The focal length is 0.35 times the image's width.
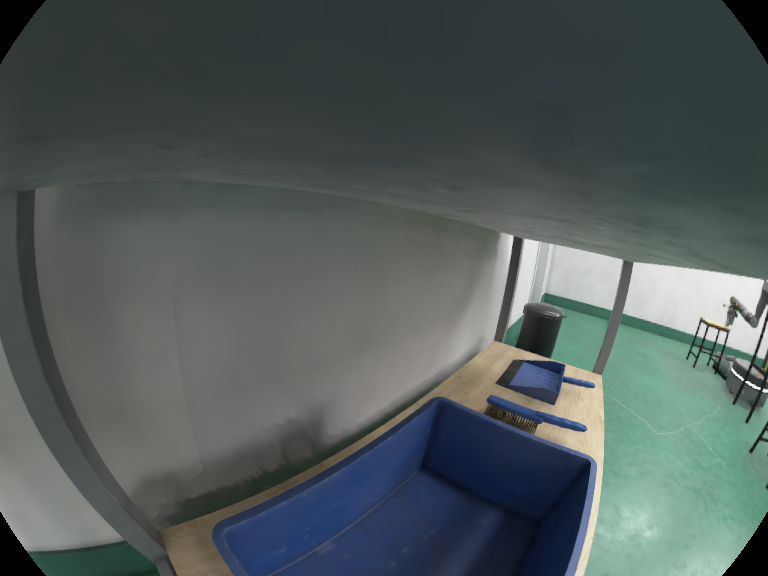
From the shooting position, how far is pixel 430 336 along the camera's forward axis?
30.93 inches

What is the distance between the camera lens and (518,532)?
0.911ft

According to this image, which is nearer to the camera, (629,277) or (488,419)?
(488,419)

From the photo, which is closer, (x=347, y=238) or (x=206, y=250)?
(x=206, y=250)

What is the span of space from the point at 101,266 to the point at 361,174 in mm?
310

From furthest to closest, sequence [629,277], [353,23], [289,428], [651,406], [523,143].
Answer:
[651,406] → [629,277] → [289,428] → [523,143] → [353,23]

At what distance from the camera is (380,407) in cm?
67.3

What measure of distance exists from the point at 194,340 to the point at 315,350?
0.219m

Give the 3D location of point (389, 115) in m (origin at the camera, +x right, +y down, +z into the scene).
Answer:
(0.002, -0.048, 0.064)

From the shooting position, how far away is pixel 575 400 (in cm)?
67.1

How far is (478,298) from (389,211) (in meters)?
0.661

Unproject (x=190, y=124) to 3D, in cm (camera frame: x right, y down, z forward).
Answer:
(-6.4, -5.4, 6.1)

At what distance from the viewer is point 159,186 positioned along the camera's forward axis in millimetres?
217

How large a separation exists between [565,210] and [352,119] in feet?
0.549

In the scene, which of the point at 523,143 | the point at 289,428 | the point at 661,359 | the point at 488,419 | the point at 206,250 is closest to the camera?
the point at 523,143

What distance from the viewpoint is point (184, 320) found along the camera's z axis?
27.8 cm

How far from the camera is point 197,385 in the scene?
0.301 metres

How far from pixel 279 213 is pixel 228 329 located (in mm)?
180

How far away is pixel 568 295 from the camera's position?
9.625ft

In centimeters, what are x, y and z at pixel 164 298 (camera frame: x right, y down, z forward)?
(-27.0, 1.3, 25.2)

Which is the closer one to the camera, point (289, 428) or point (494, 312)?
point (289, 428)

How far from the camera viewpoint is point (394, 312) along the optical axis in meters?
0.617

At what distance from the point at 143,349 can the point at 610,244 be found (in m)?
0.682
